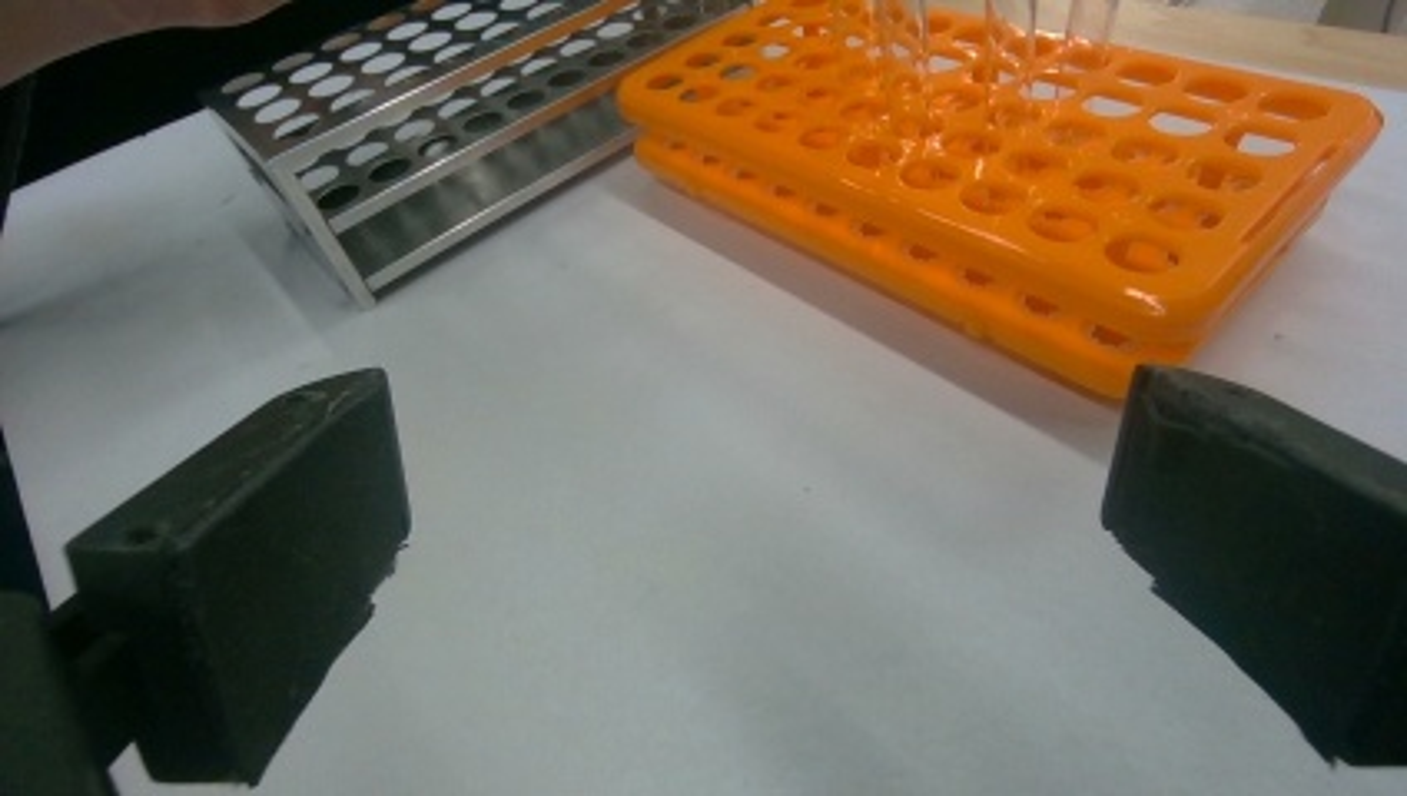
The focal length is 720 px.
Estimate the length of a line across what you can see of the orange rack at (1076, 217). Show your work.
Physical span ~ 22.4 cm
Opposite edges: (642, 127), (1280, 254)
Apparent span = sqrt((1280 - 642)**2 + (254 - 127)**2) = 651 px
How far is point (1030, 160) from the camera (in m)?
0.23
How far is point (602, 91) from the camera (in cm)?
33.5
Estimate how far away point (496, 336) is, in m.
0.28
